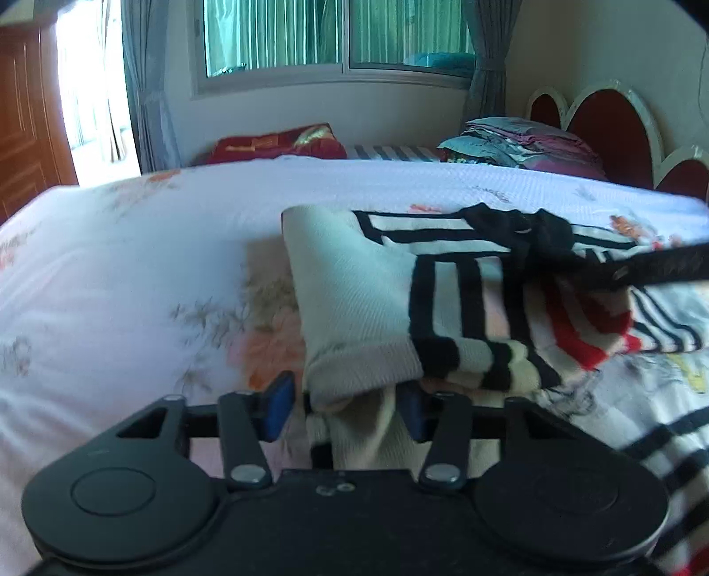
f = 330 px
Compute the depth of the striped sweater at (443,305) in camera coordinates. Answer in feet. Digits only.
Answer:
0.7
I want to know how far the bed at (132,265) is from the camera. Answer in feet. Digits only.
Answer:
0.9
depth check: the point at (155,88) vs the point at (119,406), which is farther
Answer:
point at (155,88)
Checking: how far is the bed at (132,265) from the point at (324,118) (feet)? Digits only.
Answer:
5.4
